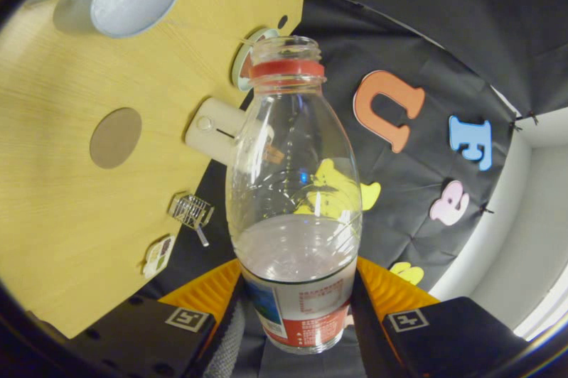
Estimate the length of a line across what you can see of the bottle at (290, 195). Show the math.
True size ≈ 6.0 cm
Edges: (225, 202), (360, 189)
Size in pixels = √((360 - 225)² + (202 - 189)²) = 136 px
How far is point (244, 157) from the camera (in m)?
0.094
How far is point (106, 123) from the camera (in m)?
0.218
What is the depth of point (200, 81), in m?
0.416
